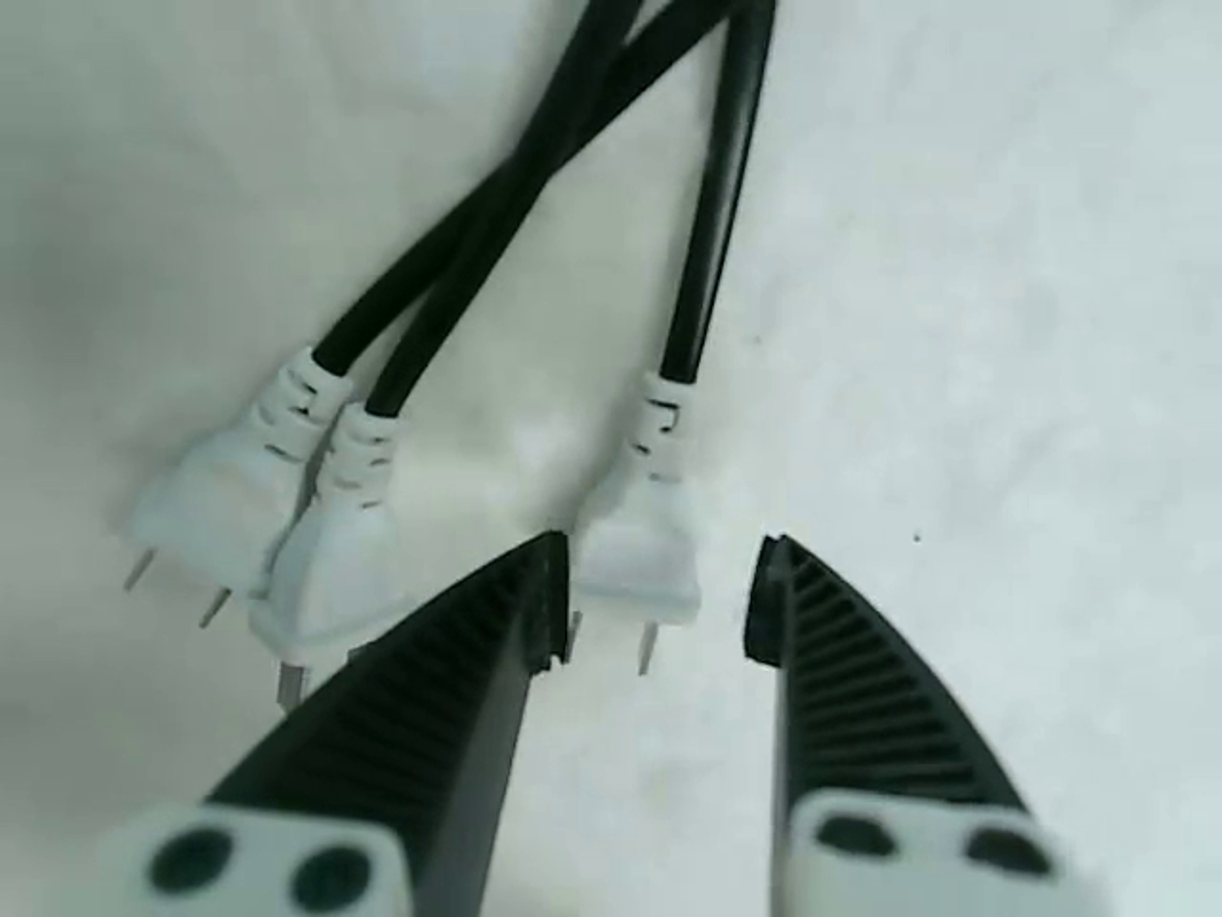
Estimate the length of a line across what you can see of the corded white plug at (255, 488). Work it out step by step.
Real size ≈ 1.8 cm
Edge pixels: (183, 457), (299, 507)
Size in the image = √((299 − 183)² + (507 − 457)²) = 126 px
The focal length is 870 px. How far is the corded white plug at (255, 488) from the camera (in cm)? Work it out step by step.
Distance from the camera = focal length × real size ÷ size in the image = 870 × 1.8 ÷ 126 = 12.4 cm
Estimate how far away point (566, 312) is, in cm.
12.0
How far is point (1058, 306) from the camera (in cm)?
11.7
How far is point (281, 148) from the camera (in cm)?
11.0
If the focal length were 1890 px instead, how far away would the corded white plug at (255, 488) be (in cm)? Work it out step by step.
Distance from the camera = focal length × real size ÷ size in the image = 1890 × 1.8 ÷ 126 = 27.0 cm
